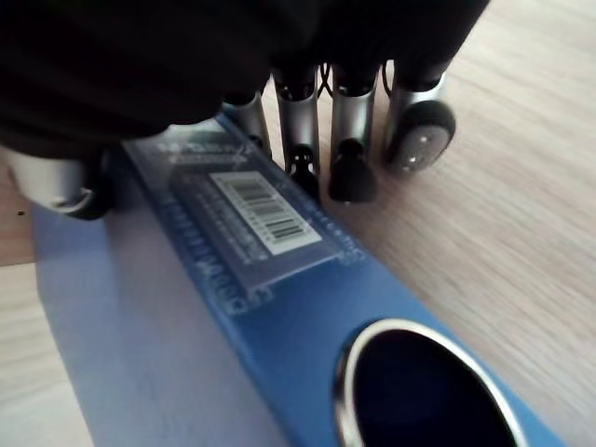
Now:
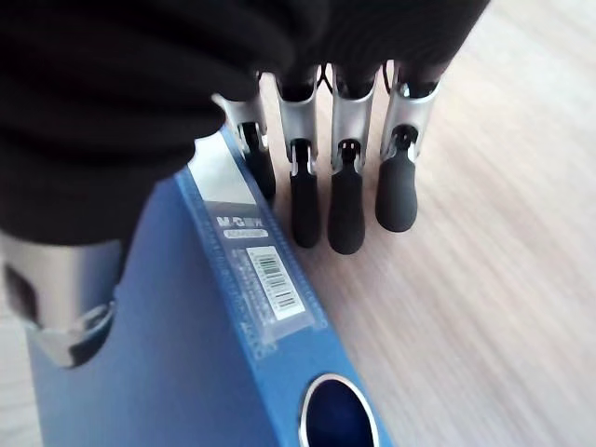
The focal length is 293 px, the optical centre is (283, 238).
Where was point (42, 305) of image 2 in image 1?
moved
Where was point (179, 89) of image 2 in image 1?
on the gripper
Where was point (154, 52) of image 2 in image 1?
on the gripper
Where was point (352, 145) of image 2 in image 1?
on the gripper
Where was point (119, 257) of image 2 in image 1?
on the gripper
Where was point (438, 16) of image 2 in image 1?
on the gripper
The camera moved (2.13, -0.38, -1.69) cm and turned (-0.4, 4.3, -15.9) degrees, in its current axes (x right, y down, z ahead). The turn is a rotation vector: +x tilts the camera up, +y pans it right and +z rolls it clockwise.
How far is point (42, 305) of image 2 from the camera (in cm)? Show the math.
In image 1: it moved, so can't triangulate
Depth by eye ≈ 6.7 cm
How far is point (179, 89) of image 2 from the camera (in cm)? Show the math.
In image 1: it moves with the camera, so can't triangulate
Depth by eye ≈ 4.7 cm
